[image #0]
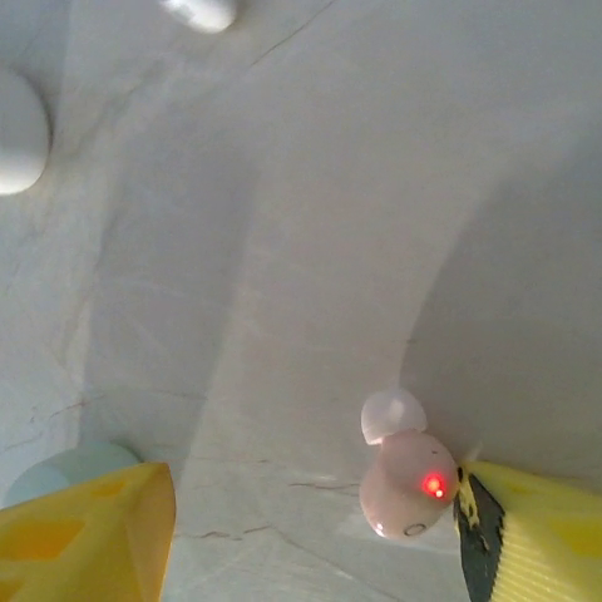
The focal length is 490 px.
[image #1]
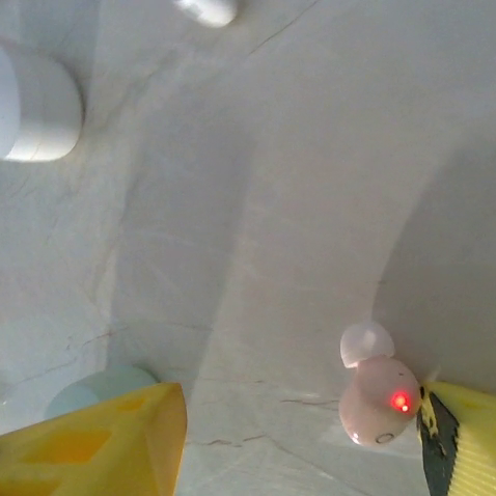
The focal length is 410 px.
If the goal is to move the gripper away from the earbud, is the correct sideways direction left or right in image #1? left
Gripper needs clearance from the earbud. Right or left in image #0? left
